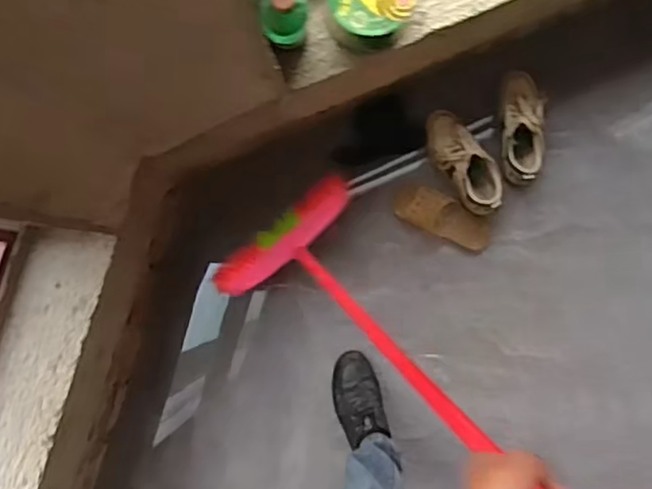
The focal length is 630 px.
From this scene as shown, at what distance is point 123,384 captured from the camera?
1346 millimetres

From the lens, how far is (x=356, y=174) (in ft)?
4.528

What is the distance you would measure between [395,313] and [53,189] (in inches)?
29.01

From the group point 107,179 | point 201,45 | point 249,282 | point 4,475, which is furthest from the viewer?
point 249,282

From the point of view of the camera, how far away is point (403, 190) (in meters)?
1.311

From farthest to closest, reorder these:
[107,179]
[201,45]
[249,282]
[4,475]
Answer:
[249,282] → [4,475] → [107,179] → [201,45]

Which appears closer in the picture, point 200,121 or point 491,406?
point 200,121

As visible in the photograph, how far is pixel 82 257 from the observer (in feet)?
3.480

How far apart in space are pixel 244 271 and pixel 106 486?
55.2 cm

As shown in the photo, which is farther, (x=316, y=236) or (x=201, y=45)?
(x=316, y=236)

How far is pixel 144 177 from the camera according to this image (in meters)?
1.100

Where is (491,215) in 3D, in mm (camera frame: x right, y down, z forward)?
(359, -63, 1338)

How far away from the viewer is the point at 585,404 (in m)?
1.354

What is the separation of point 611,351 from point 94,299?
3.491ft

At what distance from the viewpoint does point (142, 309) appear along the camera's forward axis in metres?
1.320

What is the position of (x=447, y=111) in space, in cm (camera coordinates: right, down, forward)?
(26.6, -29.1, 134.8)

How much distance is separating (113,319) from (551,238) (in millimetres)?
904

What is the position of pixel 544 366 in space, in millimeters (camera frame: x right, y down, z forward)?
(476, 266, 1353)

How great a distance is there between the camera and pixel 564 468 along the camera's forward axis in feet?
4.394

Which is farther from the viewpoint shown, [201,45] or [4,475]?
[4,475]

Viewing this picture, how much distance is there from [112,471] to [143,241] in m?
0.529

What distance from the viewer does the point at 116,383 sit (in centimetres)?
131.4

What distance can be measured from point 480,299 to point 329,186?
16.29 inches
